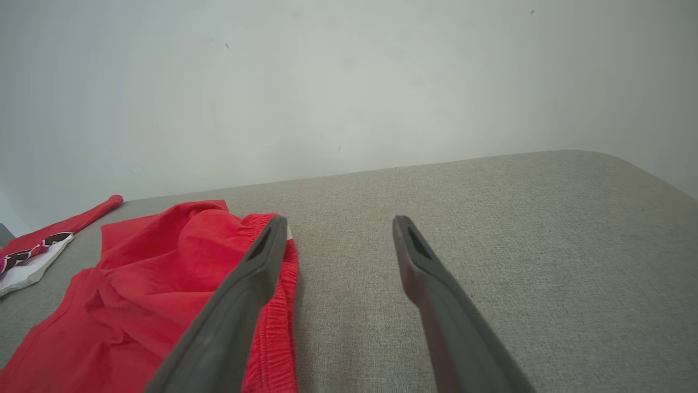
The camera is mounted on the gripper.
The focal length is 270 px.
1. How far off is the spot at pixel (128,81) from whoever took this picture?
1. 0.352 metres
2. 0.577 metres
2. 0.577 metres
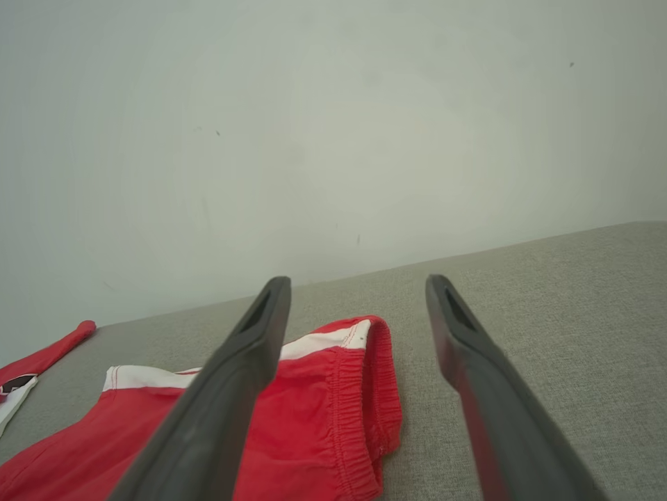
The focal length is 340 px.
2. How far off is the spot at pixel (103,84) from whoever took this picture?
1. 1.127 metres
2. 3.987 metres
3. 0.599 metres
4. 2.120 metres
3. 0.599 metres
